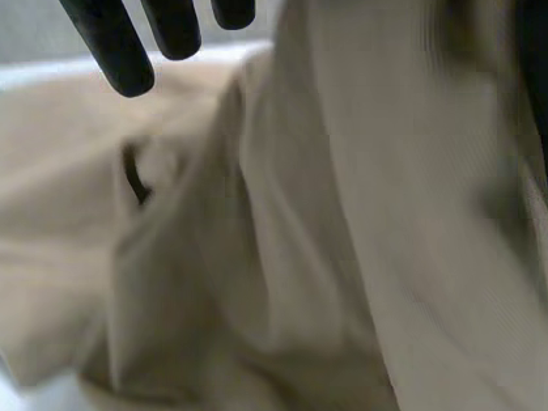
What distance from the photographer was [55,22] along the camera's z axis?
70.1 centimetres

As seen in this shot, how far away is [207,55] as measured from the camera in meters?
0.732

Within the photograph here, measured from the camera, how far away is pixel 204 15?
748mm

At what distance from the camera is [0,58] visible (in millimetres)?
700
